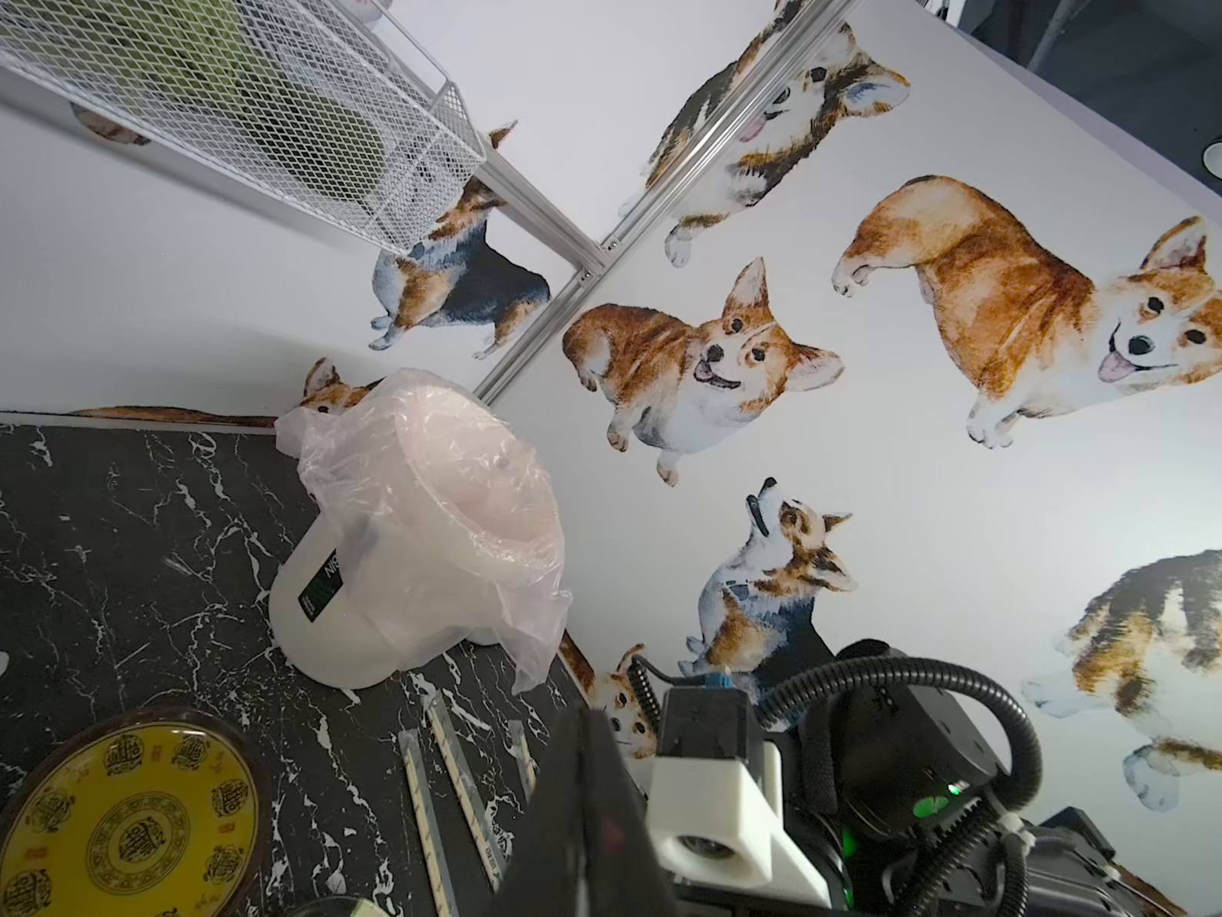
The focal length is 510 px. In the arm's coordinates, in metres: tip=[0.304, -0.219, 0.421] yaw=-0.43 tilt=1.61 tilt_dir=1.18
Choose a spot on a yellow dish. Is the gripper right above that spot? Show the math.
Yellow dish: at (130, 826)
Going straight down, the gripper lands: below the picture
Error right in the picture ≈ -0.029 m
Error up in the picture ≈ 0.147 m
Picture right, in the arm's axes = (cos(yaw), sin(yaw)) = (cos(-0.43), sin(-0.43)) = (0.909, -0.417)
Picture up, in the arm's axes = (-sin(yaw), cos(yaw)) = (0.417, 0.909)
Move = error right × picture right + error up × picture up = -0.029 × (0.909, -0.417) + 0.147 × (0.417, 0.909) = (0.035, 0.146) m
Target = tip + move = (0.304, -0.219) + (0.035, 0.146) = (0.339, -0.073) m
Distance to move = √(0.035² + 0.146²) = 0.150 m
Lined up (within 0.02 m)? 0.150 ≥ 0.02, so no
